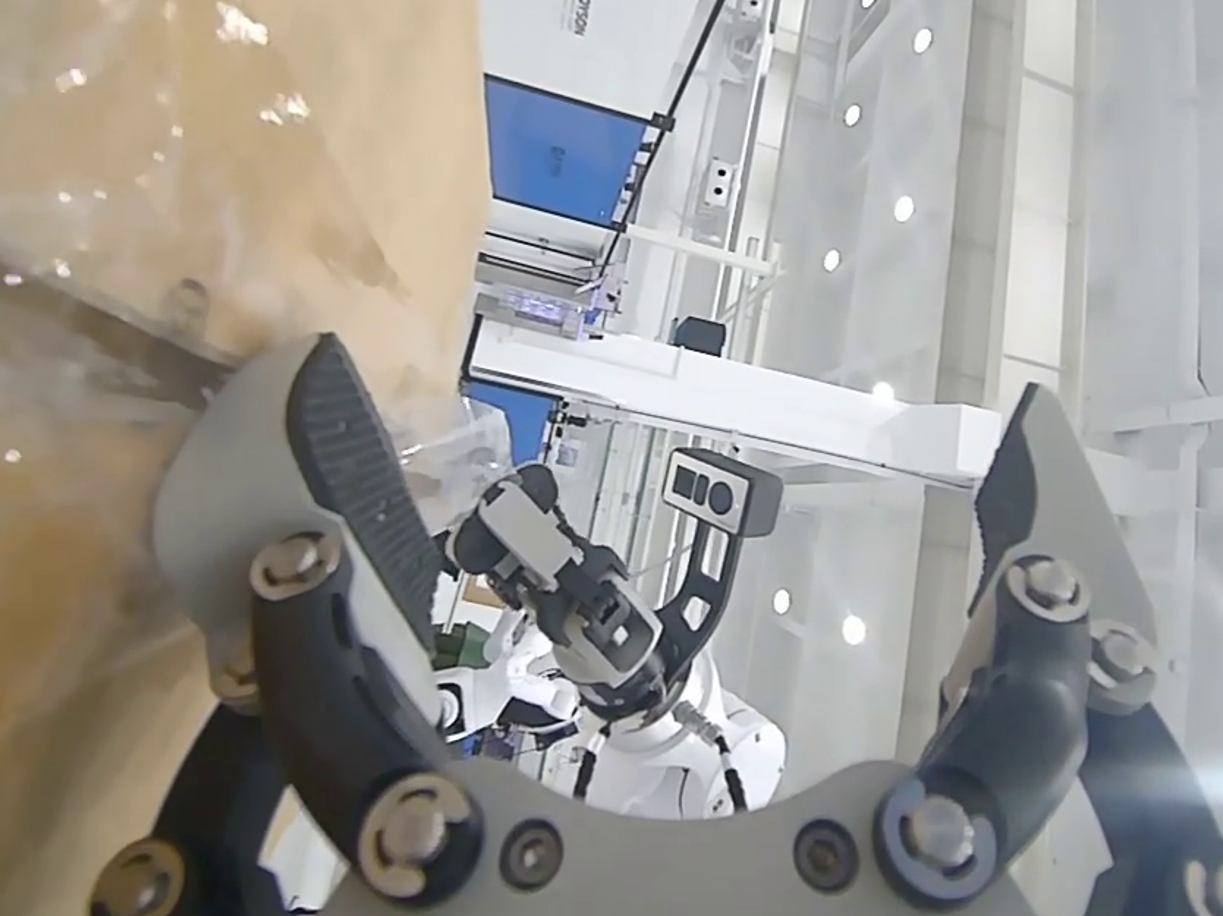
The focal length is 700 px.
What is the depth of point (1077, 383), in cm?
513.0
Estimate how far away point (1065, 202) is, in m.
5.274
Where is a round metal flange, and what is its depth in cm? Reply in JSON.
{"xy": [141, 885], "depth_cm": 6.6}
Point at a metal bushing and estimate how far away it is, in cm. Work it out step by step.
Pixel: (296, 563)
Edge pixels: (249, 580), (341, 549)
Apparent span = √((341 - 249)² + (580 - 549)²) = 97 px
Real span ≈ 1.0 cm
Depth = focal length × real span / apparent span = 700 × 1.0 / 97 = 7.2 cm
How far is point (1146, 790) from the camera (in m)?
0.072
